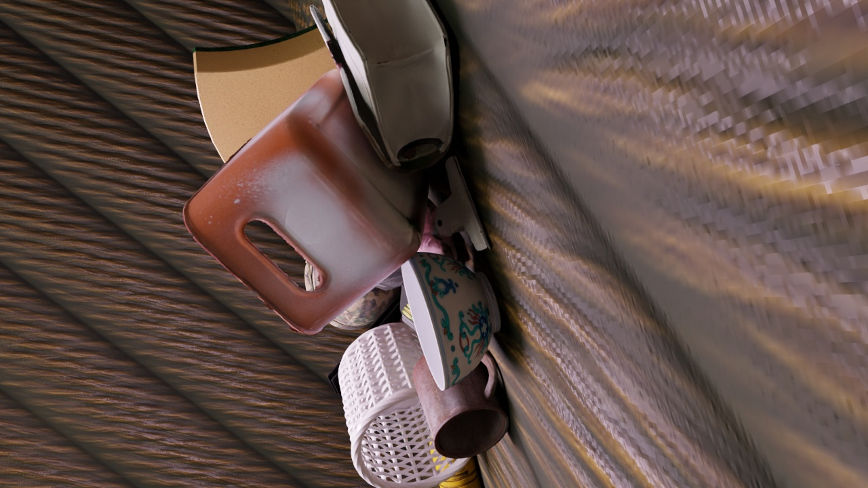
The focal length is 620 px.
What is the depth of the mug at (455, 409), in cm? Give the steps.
Edges: (486, 354), (485, 451)
Real size: about 11.5 cm
Apparent size = sqrt((486 - 485)^2 + (451 - 354)^2) = 97 px
Distance from the camera = focal length * real size / apparent size = 620 * 11.5 / 97 = 73.5 cm
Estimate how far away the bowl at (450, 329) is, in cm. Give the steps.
Edges: (419, 252), (462, 380)
Real size: about 13.9 cm
Apparent size = sqrt((462 - 419)^2 + (380 - 252)^2) = 135 px
Distance from the camera = focal length * real size / apparent size = 620 * 13.9 / 135 = 63.8 cm
